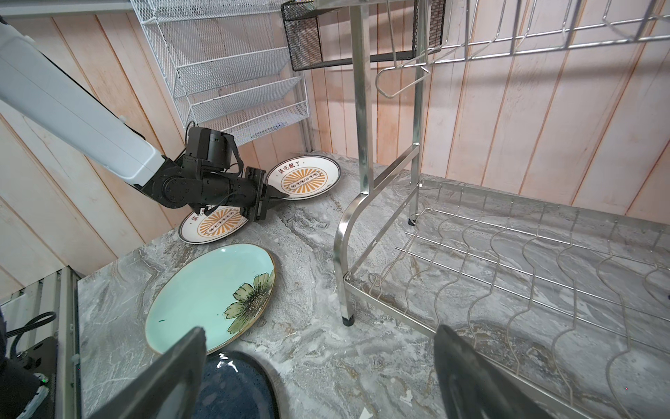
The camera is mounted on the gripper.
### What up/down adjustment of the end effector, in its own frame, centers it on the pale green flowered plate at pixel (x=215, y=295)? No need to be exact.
down: 208 mm

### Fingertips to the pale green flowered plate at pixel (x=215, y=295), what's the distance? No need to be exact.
around 344 mm

